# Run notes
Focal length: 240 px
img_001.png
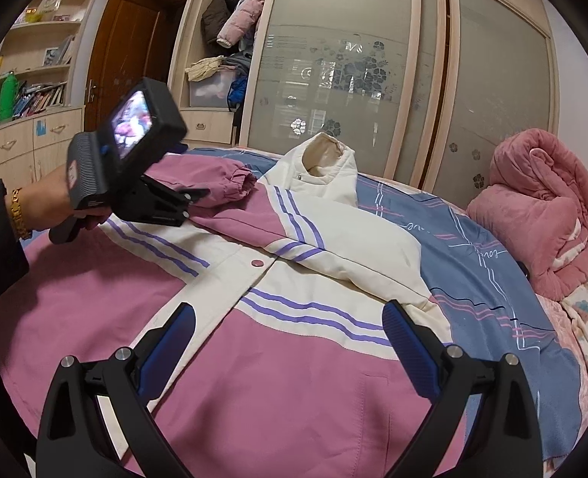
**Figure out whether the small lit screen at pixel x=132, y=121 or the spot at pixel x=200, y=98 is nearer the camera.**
The small lit screen at pixel x=132, y=121.

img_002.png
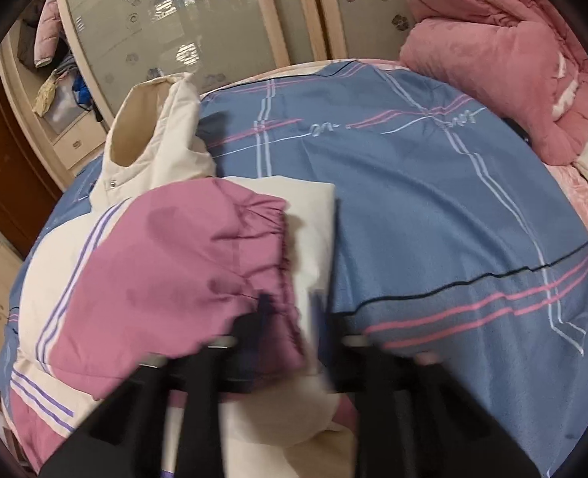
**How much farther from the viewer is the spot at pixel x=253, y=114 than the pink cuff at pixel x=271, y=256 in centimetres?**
Roughly 30.4 cm.

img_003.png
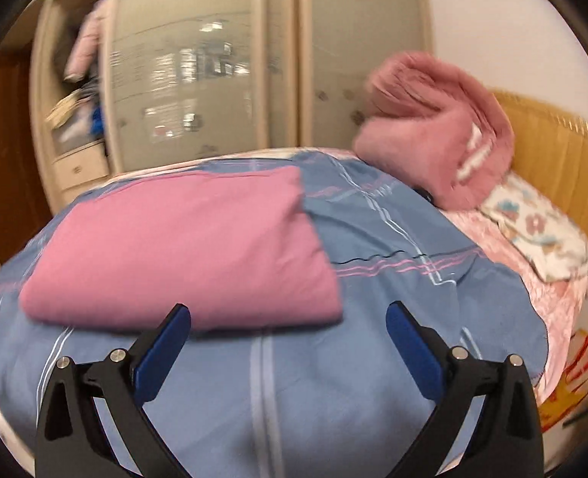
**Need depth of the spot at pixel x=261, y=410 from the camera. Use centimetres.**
Roughly 16.1 cm.

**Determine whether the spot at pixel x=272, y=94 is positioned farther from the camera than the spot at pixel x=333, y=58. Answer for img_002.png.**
No.

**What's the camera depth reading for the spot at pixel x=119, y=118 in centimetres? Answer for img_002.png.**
Roughly 27.5 cm.

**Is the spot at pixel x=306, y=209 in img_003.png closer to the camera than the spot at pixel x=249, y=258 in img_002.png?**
No.

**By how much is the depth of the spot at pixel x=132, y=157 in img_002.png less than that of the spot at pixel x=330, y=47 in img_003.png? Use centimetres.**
56.5 cm.

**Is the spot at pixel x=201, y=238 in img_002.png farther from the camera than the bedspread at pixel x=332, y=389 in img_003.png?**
No.

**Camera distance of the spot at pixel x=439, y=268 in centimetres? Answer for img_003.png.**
Roughly 33.2 cm.

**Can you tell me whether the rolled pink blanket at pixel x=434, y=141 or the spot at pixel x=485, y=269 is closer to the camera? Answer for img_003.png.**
The spot at pixel x=485, y=269.

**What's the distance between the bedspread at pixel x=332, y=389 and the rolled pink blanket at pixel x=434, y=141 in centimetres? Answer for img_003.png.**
Roughly 69.8 cm.

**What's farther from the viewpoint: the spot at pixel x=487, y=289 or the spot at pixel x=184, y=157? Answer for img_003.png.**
The spot at pixel x=184, y=157.

